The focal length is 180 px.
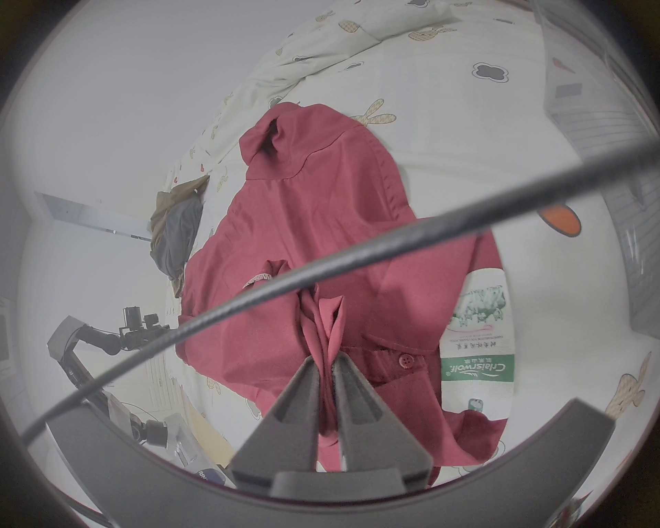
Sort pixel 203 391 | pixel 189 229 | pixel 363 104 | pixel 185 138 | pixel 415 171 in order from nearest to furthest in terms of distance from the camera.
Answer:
pixel 415 171, pixel 363 104, pixel 203 391, pixel 189 229, pixel 185 138

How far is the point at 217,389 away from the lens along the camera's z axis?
297 mm

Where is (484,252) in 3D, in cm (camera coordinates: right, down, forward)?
(9.7, -0.7, 9.0)

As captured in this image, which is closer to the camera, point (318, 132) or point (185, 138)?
point (318, 132)

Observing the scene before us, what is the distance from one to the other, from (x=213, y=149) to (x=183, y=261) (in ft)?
1.476

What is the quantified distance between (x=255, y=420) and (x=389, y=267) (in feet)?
0.997

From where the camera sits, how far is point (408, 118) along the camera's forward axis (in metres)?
0.146

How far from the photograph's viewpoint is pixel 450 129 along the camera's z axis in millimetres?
120

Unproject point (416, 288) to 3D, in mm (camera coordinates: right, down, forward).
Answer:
(56, 16, 108)

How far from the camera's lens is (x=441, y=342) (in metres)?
0.101

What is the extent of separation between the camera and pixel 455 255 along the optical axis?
95mm

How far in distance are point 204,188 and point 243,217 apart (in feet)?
1.775

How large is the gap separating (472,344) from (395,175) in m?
0.139

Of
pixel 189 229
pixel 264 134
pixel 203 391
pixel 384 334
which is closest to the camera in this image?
pixel 384 334

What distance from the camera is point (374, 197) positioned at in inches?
5.23

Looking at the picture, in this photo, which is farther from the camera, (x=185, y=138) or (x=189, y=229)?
(x=185, y=138)

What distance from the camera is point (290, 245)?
0.197 m

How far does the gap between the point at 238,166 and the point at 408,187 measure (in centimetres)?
43.9

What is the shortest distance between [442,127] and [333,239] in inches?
6.05

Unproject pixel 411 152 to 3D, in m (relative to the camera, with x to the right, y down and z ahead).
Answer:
(0.077, -0.104, 0.141)

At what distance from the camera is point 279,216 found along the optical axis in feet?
0.703

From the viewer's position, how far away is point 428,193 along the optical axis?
0.129m

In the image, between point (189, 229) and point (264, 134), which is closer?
point (264, 134)
